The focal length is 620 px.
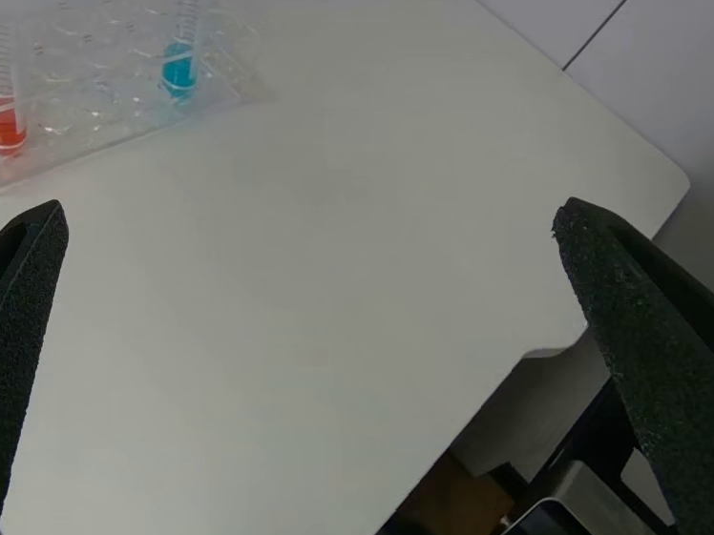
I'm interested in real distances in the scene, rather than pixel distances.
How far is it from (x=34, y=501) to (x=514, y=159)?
1.797 ft

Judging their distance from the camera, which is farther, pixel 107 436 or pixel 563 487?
pixel 563 487

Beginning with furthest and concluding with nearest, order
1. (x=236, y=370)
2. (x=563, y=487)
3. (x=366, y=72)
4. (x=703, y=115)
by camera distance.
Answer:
(x=703, y=115) → (x=366, y=72) → (x=563, y=487) → (x=236, y=370)

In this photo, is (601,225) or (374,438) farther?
(374,438)

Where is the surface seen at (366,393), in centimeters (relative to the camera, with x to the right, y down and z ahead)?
(0.4, 8.5, 42.8)

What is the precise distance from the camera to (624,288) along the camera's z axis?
4.04 inches

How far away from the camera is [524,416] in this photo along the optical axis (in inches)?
37.97

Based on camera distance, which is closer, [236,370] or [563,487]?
[236,370]

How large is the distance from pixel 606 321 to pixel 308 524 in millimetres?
296

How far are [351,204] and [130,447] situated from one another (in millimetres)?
273

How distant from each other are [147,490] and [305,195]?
26.4 cm

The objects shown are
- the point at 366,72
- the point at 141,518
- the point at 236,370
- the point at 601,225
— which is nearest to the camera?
the point at 601,225

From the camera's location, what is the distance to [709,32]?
2.389 ft

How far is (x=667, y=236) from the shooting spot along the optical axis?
857 mm

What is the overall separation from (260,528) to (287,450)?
0.162 ft

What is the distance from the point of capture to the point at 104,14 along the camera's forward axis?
0.514 m

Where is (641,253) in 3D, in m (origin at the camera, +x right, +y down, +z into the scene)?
(0.044, -0.002, 0.104)

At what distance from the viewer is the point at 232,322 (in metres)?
0.409

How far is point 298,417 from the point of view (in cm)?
39.4

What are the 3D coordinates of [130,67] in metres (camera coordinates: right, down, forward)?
(-0.191, -0.169, 0.490)

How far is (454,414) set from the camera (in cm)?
45.2

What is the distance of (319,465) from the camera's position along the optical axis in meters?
0.383

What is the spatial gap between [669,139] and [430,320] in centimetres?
48.7
